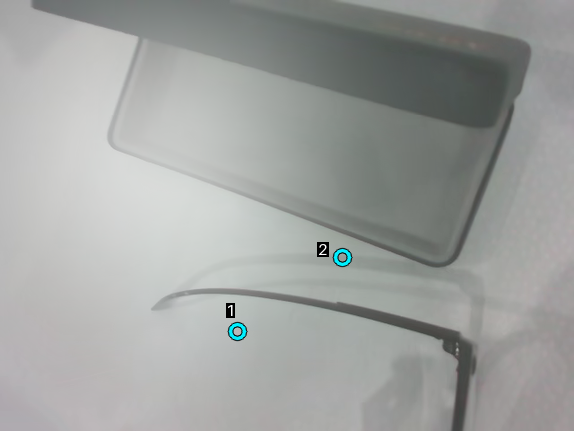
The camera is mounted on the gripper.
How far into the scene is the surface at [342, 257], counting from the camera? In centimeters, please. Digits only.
20.8
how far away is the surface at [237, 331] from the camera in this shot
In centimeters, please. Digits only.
22.2
